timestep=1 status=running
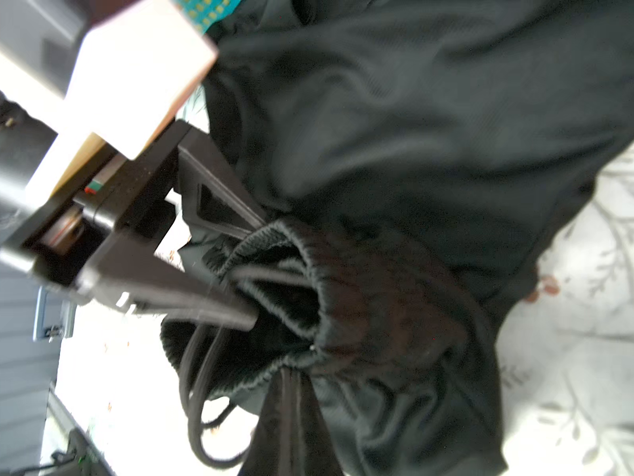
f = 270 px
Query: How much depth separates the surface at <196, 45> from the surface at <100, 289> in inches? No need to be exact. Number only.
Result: 1
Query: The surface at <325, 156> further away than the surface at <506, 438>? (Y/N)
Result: Y
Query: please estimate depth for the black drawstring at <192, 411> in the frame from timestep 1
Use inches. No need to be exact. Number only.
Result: 5
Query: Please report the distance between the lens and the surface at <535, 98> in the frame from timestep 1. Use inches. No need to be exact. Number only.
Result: 5
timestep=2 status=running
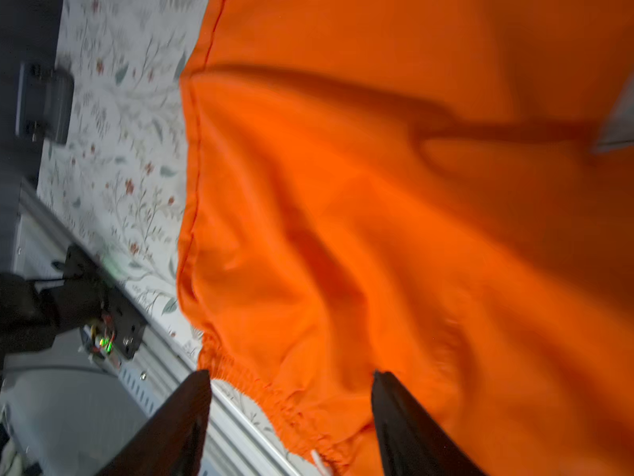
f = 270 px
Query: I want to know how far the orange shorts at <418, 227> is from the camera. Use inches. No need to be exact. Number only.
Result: 7
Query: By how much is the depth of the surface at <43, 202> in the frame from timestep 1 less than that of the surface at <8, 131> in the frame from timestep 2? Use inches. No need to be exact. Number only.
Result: 12
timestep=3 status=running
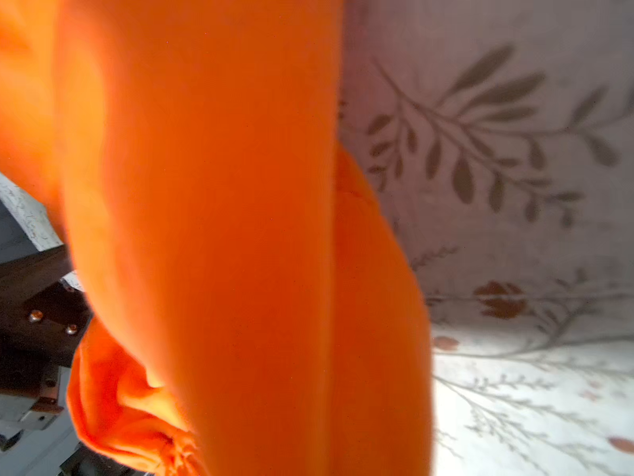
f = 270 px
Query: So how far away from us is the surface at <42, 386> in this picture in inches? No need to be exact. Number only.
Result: 6
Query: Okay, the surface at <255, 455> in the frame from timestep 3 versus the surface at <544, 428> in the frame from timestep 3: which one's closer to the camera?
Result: surface at <255, 455> in the frame from timestep 3
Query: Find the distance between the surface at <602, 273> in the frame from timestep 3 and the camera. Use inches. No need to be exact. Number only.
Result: 3
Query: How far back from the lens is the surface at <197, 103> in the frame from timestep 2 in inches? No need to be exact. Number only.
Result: 10
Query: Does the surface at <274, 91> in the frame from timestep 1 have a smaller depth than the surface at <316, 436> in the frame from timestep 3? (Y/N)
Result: N
